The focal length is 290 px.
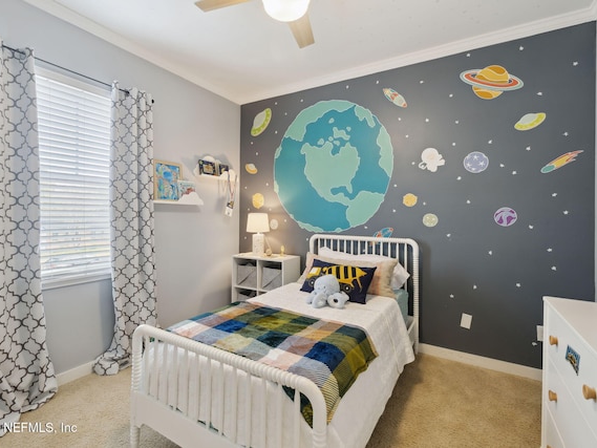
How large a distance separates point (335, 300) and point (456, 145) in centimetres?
173

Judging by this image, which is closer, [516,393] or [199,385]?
[199,385]

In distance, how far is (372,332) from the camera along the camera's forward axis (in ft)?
5.85

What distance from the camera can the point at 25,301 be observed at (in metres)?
1.93

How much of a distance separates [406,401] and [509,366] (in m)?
1.04

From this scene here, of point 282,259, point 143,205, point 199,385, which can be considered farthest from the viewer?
point 282,259

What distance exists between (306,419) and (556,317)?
4.06 feet

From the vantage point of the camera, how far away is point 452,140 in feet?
8.45

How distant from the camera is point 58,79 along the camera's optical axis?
213cm

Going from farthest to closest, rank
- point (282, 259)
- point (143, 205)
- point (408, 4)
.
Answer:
point (282, 259)
point (143, 205)
point (408, 4)

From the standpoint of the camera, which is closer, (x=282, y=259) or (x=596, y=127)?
(x=596, y=127)

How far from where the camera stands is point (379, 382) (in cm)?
166

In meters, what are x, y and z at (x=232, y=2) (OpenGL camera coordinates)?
(-0.35, 1.18, -1.56)

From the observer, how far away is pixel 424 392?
213 centimetres

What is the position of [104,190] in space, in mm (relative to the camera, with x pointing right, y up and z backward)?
(-1619, 279, -2426)

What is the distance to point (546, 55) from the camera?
2262 mm

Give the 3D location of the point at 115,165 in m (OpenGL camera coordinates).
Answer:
(-1.51, 0.48, -2.41)

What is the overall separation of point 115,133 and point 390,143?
8.02 ft

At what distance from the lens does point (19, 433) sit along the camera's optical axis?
1684 millimetres

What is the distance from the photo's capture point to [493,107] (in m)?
2.43

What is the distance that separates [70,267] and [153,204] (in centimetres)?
81

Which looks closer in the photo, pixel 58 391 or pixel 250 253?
pixel 58 391

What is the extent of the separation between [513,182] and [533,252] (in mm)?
576
